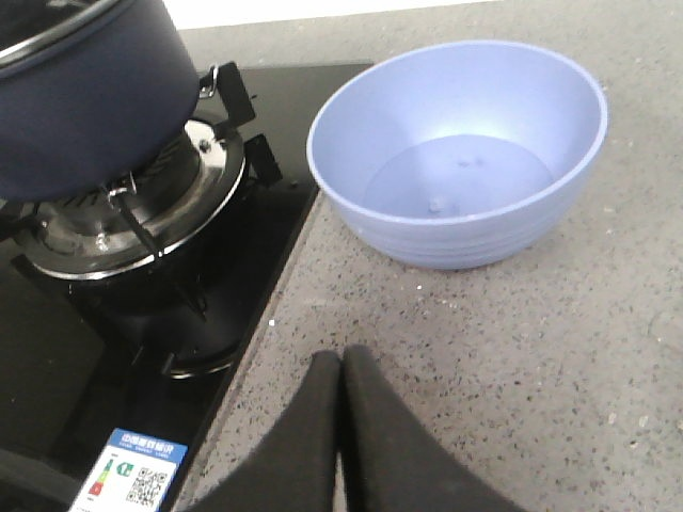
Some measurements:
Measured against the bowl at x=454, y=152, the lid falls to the left in the image.
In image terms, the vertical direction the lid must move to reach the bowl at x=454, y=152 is down.
